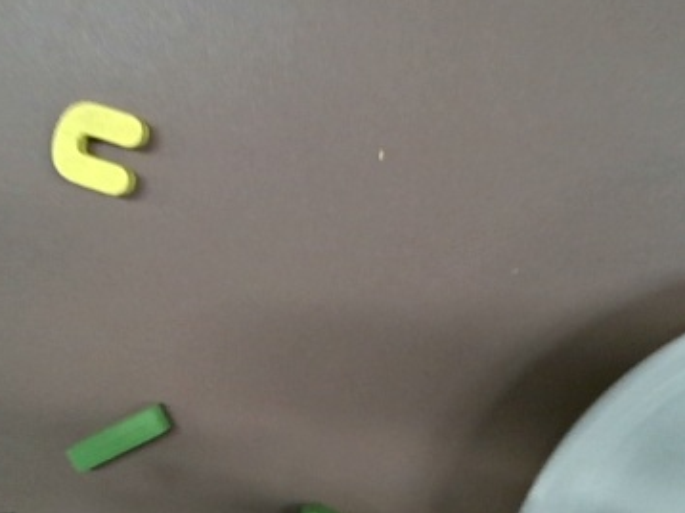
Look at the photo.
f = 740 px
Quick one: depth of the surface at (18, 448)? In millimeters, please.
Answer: 222 mm
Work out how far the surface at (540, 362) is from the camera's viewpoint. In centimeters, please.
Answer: 21.6 cm
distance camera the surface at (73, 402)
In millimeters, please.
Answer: 220 mm
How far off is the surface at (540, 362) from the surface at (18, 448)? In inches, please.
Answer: 6.3 in
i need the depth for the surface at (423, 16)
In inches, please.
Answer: 8.2 in
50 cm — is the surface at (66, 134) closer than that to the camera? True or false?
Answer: true
